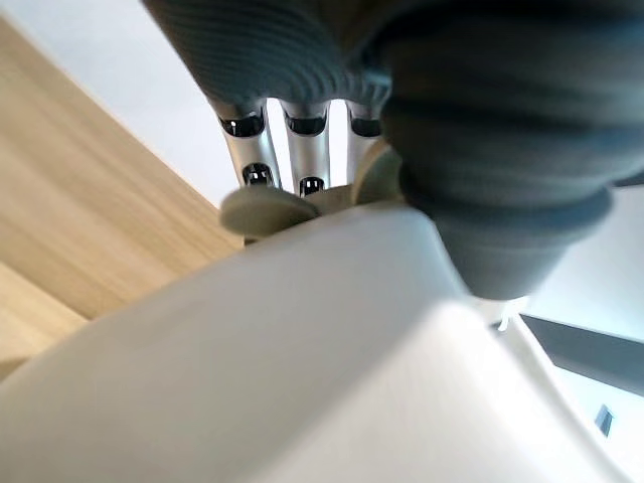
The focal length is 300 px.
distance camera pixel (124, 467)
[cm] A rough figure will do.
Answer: 6 centimetres
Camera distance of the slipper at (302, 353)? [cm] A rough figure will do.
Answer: 5 centimetres
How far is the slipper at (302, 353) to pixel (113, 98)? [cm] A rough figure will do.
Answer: 16 centimetres
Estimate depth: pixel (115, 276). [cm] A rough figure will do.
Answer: 10 centimetres
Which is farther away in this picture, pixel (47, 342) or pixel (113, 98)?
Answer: Pixel (113, 98)
